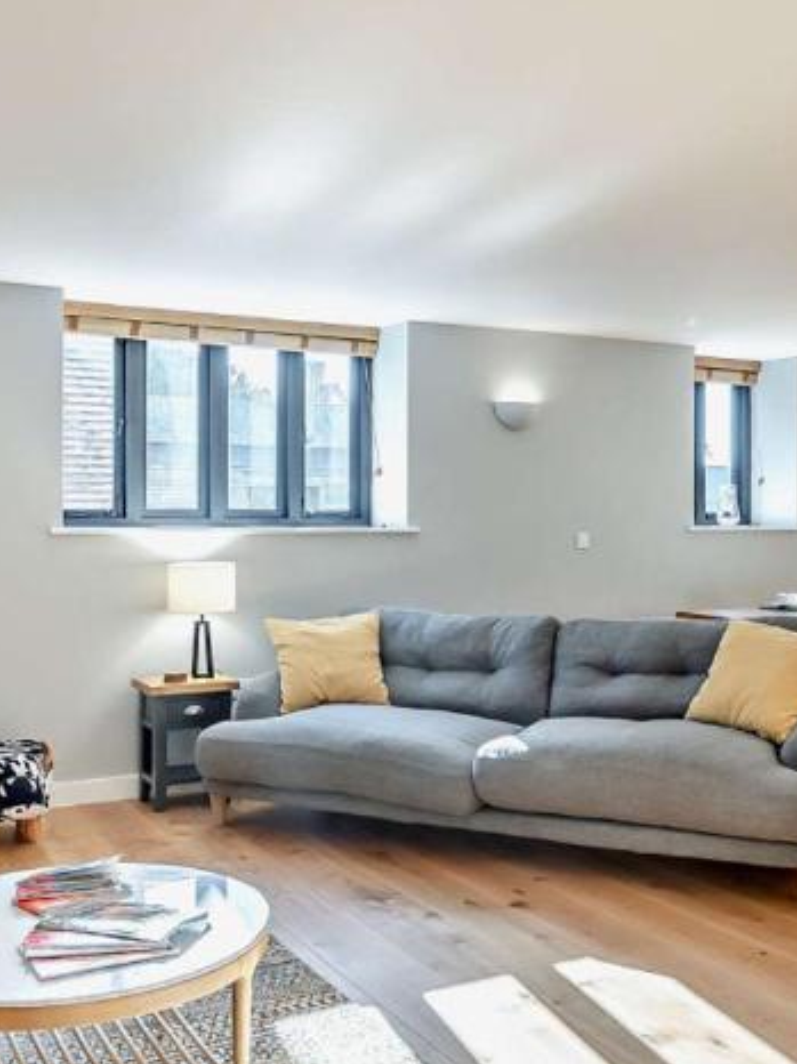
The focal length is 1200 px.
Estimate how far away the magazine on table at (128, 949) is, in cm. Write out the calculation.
Endpoints: (22, 944), (212, 929)
Real span ≈ 38.8 cm
Span in the image = sqrt((212 - 22)^2 + (944 - 929)^2) = 191 px
Depth = focal length * real span / span in the image = 1200 * 38.8 / 191 = 243.8 cm
